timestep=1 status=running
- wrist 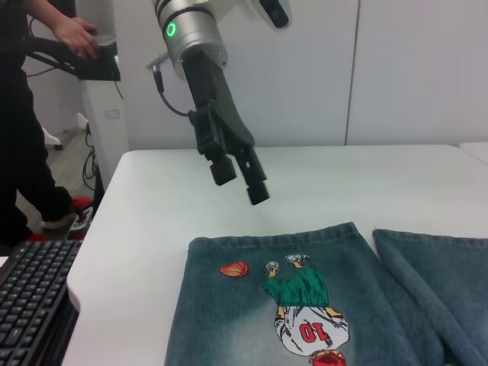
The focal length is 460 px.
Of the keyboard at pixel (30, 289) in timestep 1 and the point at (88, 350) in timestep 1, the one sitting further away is the keyboard at pixel (30, 289) in timestep 1.
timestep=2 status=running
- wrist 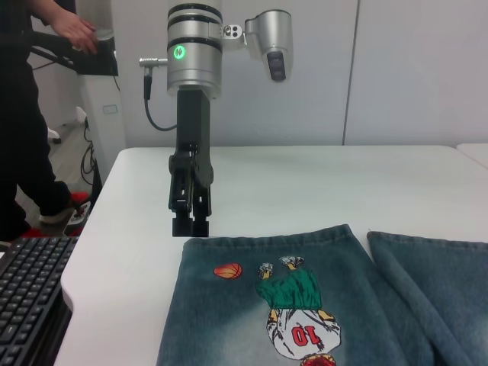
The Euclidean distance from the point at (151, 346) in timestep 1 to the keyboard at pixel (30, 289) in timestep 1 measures 0.450m.
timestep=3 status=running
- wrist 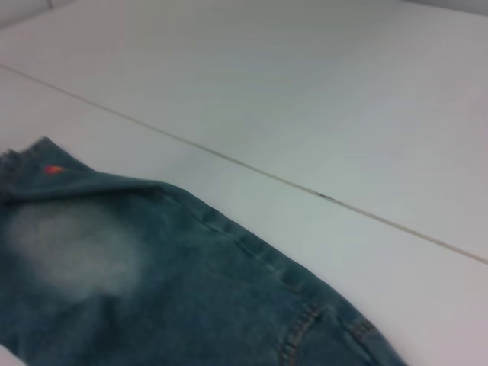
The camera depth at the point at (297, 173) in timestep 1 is 0.718m.
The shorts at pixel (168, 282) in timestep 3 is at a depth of 0.389m.
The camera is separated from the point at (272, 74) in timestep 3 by 0.688m.
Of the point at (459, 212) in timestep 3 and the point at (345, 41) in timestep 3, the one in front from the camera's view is the point at (459, 212) in timestep 3.
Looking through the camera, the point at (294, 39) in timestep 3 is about 0.784m away.
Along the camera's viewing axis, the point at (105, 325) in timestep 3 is 0.355m out.
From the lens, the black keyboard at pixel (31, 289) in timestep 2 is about 0.719m away.
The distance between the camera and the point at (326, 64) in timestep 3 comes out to 0.706m.
